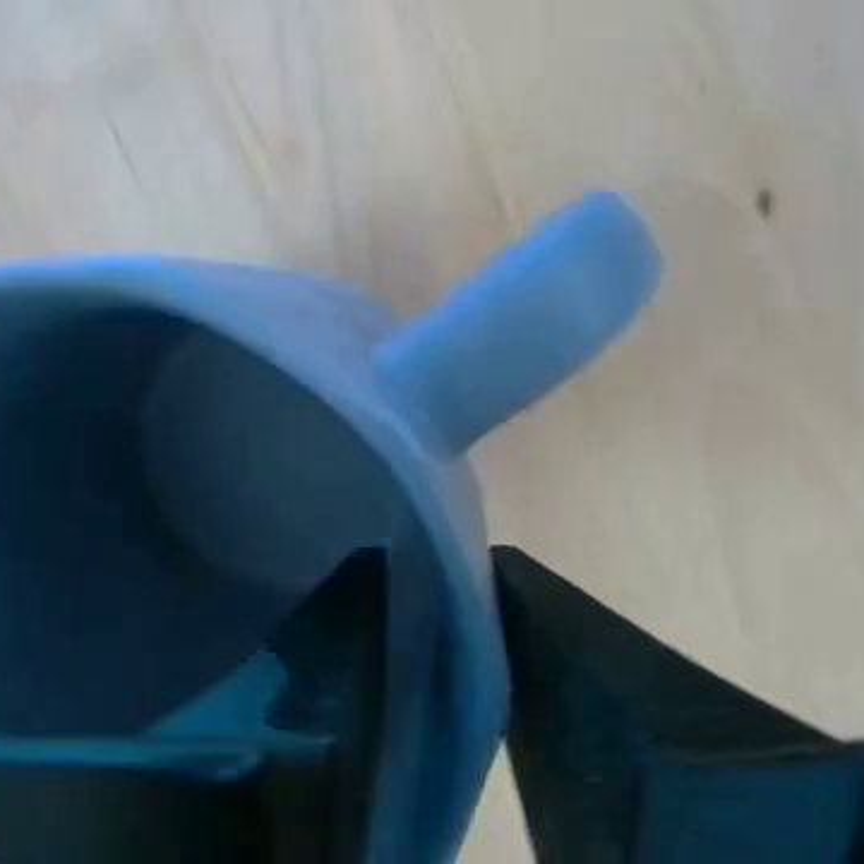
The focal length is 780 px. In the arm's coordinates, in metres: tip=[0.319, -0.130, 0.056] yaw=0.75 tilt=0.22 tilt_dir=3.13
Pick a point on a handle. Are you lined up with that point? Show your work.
Handle: at (483, 356)
Going straight down, the gripper lands at: (453, 467)
Offset right in the picture ≈ 0.006 m
Offset up in the picture ≈ 0.031 m
Picture right, in the arm's axes = (cos(yaw), sin(yaw)) = (cos(0.75), sin(0.75)) = (0.732, 0.682)
Picture up, in the arm's axes = (-sin(yaw), cos(yaw)) = (-0.682, 0.732)
Move = offset right · picture right + offset up · picture up = 0.006 · (0.732, 0.682) + 0.031 · (-0.682, 0.732) = (-0.017, 0.027) m
Target = tip + move = (0.319, -0.130) + (-0.017, 0.027) = (0.302, -0.103) m
Length of the move = √((-0.017)² + 0.027²) = 0.032 m
Lined up (within 0.02 m)? 0.032 ≥ 0.02, so no
